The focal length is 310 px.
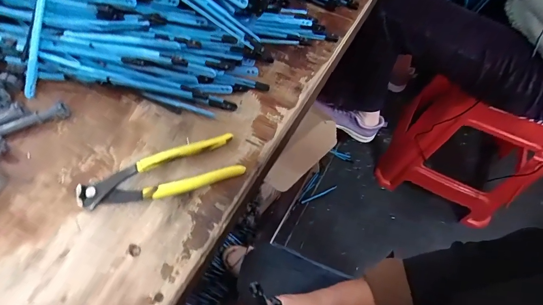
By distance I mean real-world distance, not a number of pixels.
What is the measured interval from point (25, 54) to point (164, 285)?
322 millimetres

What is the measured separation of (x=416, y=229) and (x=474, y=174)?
0.435 meters

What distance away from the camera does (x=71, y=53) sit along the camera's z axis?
37.7cm

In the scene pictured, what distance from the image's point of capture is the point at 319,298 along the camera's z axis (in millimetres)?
314

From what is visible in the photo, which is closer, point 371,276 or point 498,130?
point 371,276

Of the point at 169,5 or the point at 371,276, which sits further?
the point at 169,5

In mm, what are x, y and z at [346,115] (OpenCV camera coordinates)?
(243, -120, 1019)

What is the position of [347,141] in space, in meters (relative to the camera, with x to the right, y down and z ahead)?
(0.307, -0.045, 1.265)

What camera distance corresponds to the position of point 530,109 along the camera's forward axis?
0.658 m

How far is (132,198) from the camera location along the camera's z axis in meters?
0.324

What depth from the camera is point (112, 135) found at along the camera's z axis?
362mm

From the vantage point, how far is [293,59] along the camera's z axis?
425 mm

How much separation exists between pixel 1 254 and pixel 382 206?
3.518 feet

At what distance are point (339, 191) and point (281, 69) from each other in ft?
2.739

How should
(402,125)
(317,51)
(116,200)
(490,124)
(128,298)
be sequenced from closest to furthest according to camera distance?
(128,298)
(116,200)
(317,51)
(490,124)
(402,125)

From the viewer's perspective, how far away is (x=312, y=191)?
1.160 m

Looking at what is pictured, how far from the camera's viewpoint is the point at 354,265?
1.018 meters

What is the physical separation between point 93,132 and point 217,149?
0.486 feet

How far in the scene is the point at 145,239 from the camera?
11.97 inches

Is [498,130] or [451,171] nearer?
[498,130]

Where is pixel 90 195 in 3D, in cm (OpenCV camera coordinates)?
(-18.0, 4.3, 31.2)

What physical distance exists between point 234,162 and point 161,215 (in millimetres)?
93

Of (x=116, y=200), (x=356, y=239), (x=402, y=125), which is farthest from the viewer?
(x=402, y=125)
